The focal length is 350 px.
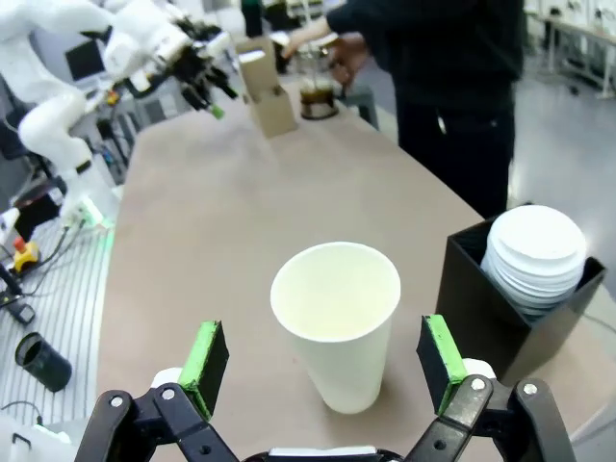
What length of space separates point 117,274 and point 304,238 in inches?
12.72

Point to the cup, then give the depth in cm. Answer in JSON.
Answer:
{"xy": [338, 323], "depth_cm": 31.0}

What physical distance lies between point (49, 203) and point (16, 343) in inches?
62.99

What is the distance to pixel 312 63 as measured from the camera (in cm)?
77.4

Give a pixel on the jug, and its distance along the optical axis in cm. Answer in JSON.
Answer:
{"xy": [316, 92], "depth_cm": 82.5}

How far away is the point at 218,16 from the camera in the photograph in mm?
5128

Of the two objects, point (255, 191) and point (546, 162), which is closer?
point (255, 191)

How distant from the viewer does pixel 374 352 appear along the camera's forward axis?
0.232 meters

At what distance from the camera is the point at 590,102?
9.722ft

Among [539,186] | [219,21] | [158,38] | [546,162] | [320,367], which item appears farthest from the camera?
[219,21]

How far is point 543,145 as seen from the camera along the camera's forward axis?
2.351 m

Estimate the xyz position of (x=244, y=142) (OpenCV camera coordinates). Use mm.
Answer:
(-151, -230, 815)

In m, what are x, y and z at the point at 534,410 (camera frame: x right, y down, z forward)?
(0.060, 0.045, 0.070)

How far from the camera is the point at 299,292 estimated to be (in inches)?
10.63

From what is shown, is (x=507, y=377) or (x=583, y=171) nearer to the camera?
(x=507, y=377)

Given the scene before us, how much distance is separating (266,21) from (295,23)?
427 millimetres

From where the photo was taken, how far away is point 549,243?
23.0cm

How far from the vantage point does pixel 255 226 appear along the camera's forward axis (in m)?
0.567

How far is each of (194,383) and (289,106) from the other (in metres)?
0.780
